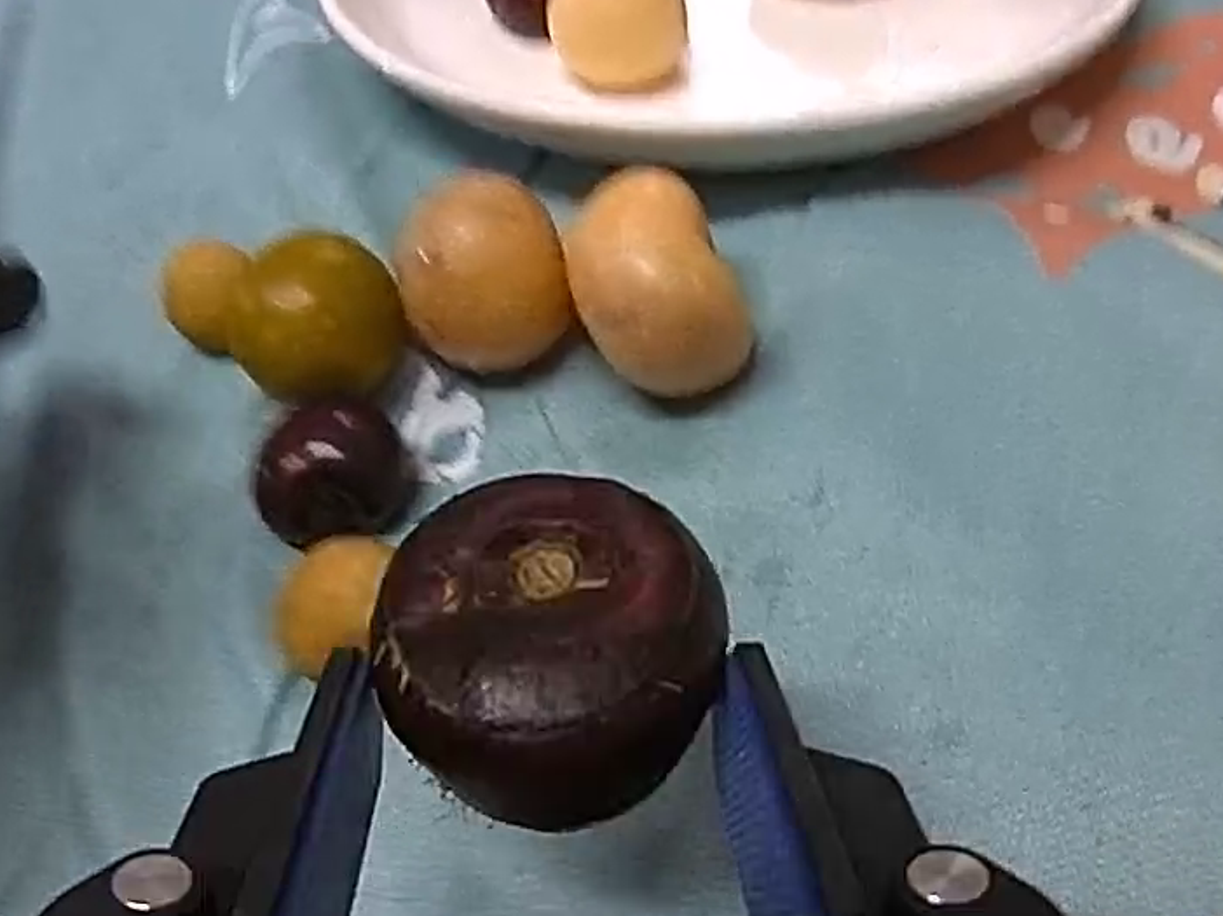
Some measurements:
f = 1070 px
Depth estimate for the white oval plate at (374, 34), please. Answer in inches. ~11.2 inches
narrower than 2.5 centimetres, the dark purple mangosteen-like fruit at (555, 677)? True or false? false
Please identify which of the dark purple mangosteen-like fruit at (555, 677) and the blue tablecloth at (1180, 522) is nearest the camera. the dark purple mangosteen-like fruit
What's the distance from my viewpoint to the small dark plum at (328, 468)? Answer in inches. ~8.0 inches
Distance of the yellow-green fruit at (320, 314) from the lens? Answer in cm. ~21.8 centimetres
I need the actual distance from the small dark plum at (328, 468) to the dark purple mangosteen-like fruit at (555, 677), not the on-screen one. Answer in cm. ~10.5 centimetres
